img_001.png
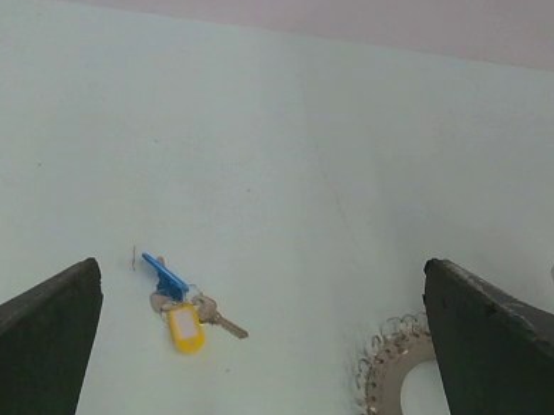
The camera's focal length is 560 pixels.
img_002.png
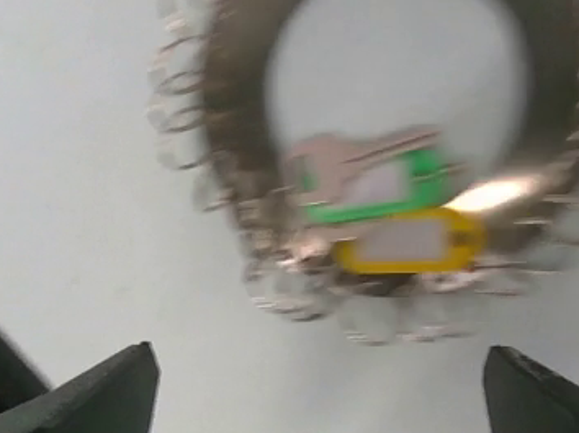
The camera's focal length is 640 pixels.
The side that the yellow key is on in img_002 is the right.
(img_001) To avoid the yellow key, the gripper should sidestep right.
